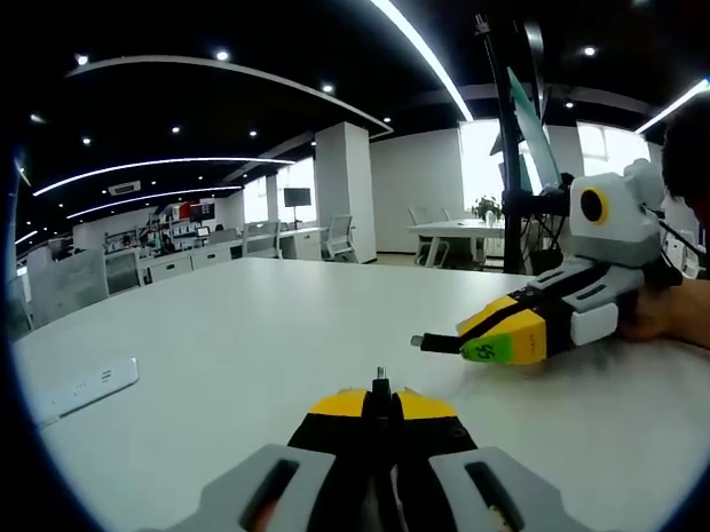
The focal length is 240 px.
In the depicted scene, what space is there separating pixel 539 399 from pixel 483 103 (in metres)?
4.539

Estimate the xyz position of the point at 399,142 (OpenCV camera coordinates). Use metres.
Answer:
(0.879, -2.630, 4.583)

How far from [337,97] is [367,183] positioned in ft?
5.425

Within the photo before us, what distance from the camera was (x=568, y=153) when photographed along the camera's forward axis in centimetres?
257.2

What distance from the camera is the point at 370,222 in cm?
427.3

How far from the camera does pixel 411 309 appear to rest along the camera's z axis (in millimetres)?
251

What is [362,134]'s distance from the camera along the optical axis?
392.6cm

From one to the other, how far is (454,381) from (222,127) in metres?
4.704

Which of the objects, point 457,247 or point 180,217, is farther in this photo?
point 180,217

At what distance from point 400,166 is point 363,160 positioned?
106.4cm

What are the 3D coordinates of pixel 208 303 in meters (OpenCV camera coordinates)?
(-0.232, 0.056, 0.327)

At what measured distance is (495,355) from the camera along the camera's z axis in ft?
0.365

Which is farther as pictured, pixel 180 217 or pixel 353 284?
pixel 180 217

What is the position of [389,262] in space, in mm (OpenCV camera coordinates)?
(604, -60, 4151)

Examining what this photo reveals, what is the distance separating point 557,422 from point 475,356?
65mm

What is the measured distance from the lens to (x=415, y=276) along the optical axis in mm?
383

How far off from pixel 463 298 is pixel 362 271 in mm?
216

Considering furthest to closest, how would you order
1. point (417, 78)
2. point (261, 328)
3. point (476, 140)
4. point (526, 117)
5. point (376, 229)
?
point (376, 229)
point (476, 140)
point (417, 78)
point (526, 117)
point (261, 328)

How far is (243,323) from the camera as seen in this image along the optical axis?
0.250 meters

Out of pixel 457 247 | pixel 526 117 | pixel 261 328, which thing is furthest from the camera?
pixel 457 247

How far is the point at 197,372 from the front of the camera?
15.3 cm

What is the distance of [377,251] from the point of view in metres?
5.290
